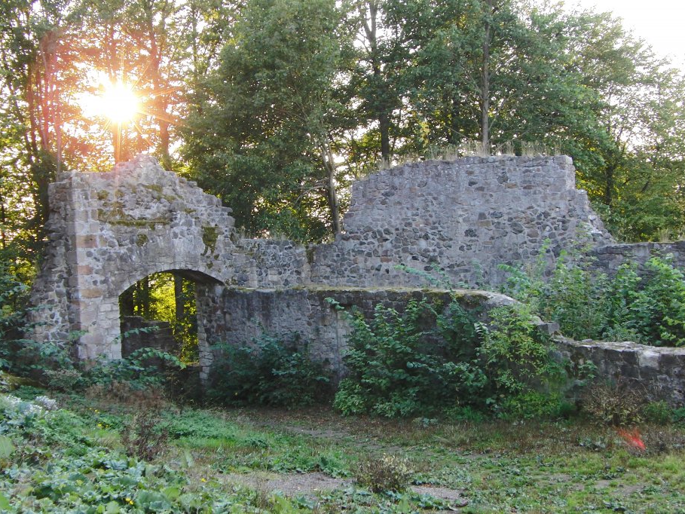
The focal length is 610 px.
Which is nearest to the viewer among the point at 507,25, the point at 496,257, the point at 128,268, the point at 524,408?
the point at 524,408

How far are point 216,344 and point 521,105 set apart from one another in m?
12.5

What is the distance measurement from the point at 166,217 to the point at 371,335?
519 centimetres

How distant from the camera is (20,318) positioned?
10452 millimetres

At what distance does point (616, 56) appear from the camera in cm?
2128

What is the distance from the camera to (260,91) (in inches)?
670

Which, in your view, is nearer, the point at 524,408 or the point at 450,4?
the point at 524,408

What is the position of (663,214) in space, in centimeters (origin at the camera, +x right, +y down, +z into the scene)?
(991, -132, 1901)

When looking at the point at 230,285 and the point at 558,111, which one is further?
the point at 558,111

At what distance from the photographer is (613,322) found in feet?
28.6

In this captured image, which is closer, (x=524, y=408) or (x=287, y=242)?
(x=524, y=408)

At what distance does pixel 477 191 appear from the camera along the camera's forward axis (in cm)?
1336

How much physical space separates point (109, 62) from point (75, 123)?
7.88ft

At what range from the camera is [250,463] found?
20.5 feet

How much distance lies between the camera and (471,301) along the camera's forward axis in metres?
8.34

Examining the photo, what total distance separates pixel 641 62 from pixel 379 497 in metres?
21.1

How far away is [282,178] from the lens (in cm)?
1690

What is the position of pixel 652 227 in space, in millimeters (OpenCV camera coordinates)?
(9571, -918, 18970)

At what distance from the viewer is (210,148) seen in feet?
59.6

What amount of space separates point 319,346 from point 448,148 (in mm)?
6166

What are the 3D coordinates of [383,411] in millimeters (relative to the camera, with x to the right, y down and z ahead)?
(557, 2112, 8383)

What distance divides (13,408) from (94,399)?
319 centimetres

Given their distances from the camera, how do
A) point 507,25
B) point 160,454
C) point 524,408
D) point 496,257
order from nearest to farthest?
point 160,454
point 524,408
point 496,257
point 507,25
